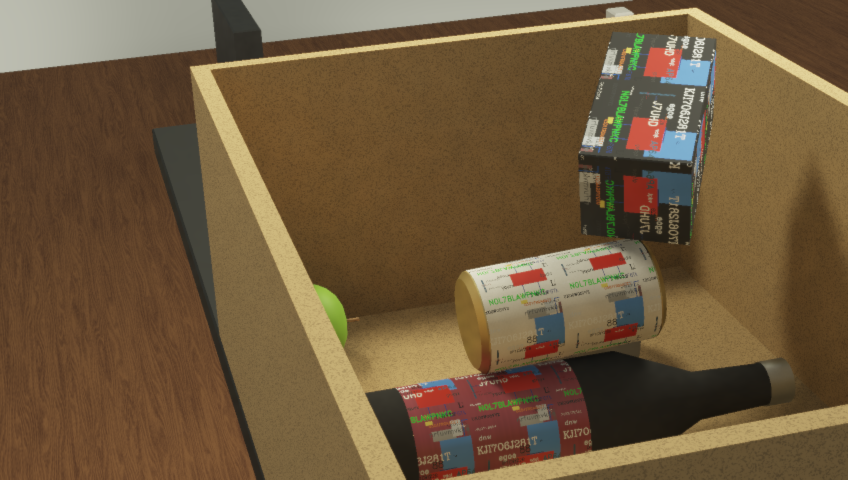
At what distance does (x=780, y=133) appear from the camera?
1.034m

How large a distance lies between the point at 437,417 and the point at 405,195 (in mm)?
292

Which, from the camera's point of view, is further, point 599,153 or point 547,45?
point 547,45

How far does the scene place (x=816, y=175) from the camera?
0.993 meters

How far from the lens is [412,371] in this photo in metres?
1.095

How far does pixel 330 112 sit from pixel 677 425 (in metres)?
0.357

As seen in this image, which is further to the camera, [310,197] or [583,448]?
[310,197]

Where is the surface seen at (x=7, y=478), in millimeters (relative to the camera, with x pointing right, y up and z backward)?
(-768, -440, -2733)

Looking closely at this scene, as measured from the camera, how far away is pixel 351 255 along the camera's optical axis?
1.159 m

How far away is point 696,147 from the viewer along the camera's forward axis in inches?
35.75

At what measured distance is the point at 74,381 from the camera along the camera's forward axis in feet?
10.054

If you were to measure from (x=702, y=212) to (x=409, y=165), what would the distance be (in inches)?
9.44

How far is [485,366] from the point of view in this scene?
0.917 m

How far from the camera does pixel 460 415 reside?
2.953 ft

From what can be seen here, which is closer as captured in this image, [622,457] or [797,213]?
[622,457]

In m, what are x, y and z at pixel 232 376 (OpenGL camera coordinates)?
(-0.143, -0.102, -1.108)

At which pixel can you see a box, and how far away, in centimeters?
(647, 138), 90.9 centimeters

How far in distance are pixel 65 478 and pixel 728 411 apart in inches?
78.14
